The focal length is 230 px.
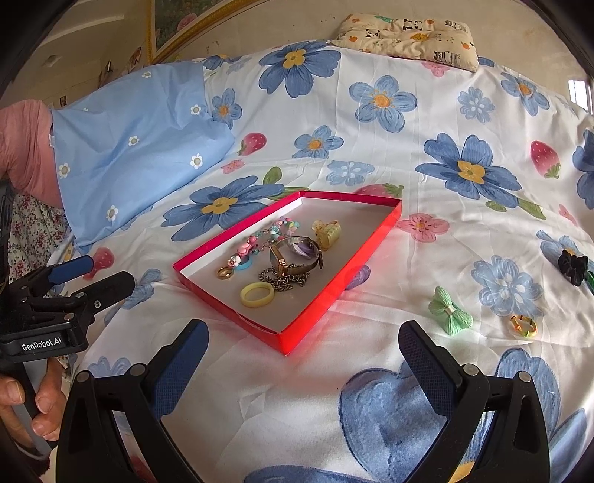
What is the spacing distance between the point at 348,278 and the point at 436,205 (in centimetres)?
24.3

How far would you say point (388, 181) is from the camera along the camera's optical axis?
1.443 feet

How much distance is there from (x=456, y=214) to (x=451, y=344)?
0.250 m

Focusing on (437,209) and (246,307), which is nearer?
(246,307)

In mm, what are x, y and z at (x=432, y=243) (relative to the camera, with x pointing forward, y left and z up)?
(270, -175, 14)

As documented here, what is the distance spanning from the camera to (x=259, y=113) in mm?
646

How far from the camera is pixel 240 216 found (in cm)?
41.8

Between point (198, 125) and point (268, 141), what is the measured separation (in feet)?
1.001

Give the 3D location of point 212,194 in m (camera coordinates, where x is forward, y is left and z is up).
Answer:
(0.539, 0.227, 0.152)

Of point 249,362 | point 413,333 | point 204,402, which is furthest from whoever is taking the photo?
point 249,362

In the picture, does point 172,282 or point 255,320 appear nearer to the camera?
point 255,320

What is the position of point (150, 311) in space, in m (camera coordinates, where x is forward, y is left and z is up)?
(0.200, 0.160, -0.060)

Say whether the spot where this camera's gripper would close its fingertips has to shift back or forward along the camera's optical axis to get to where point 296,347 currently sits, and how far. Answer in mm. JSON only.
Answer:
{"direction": "forward", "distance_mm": 43}

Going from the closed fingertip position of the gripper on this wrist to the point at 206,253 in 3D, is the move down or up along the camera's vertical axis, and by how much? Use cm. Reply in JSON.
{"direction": "up", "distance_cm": 3.8}

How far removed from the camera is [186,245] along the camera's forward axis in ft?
1.186

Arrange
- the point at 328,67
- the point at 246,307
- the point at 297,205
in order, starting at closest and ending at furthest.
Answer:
the point at 246,307 → the point at 297,205 → the point at 328,67

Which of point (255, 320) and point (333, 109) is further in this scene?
point (333, 109)

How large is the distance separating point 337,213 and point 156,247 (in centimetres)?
33.6

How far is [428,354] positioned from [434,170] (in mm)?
519

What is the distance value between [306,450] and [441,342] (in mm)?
129

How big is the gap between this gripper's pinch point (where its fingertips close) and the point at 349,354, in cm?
6.0

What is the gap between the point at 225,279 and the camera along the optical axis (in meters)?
0.278

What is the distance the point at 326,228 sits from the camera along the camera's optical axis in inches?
11.50

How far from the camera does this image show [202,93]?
69.9 centimetres

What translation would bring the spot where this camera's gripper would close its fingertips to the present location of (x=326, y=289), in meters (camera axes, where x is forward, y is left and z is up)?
(0.057, -0.019, 0.008)

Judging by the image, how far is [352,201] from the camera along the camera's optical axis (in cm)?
38.6

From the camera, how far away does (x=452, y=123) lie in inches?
16.83
